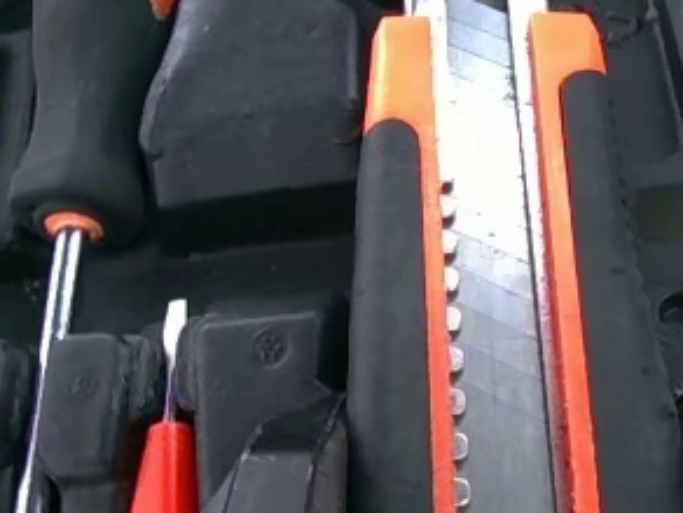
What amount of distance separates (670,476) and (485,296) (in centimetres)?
2.6

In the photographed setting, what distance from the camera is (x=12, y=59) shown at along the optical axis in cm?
17.4

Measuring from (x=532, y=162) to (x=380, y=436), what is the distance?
0.04 metres

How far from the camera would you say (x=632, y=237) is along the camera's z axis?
95 mm

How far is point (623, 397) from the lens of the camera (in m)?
0.09

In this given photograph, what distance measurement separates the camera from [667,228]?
120 mm

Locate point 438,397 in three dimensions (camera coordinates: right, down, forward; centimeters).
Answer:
(0.9, 1.3, 8.8)

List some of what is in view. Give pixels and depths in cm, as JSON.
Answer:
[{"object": "utility knife", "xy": [497, 446], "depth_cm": 8.7}]

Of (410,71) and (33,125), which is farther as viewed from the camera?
(33,125)

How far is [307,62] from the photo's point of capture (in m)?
0.14

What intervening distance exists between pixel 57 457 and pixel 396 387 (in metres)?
0.06

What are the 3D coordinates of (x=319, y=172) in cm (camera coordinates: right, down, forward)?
(-0.3, -1.2, 14.1)

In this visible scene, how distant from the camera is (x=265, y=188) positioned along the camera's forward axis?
143mm

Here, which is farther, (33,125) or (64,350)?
(33,125)

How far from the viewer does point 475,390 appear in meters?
0.09

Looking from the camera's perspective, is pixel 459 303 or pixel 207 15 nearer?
pixel 459 303

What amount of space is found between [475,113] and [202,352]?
4.8 centimetres

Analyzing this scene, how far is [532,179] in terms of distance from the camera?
10.1 cm
